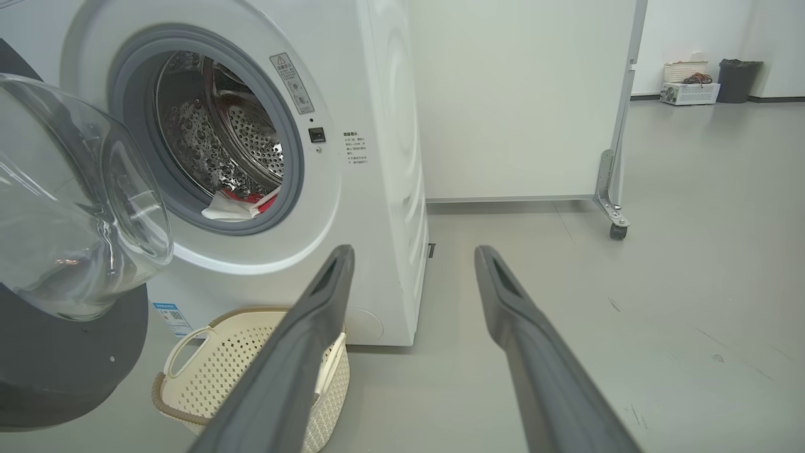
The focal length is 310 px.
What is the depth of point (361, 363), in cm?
68.0
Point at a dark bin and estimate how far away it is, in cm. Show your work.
Position in the image: (738, 79)
Endpoints: (737, 103), (741, 61)
Apparent span = sqrt((741 - 737)^2 + (103 - 61)^2) = 42 px
Actual span ≈ 28.1 cm
Distance = focal length * actual span / apparent span = 310 * 28.1 / 42 = 207.4 cm
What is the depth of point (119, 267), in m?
0.35
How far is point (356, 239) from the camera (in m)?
0.53
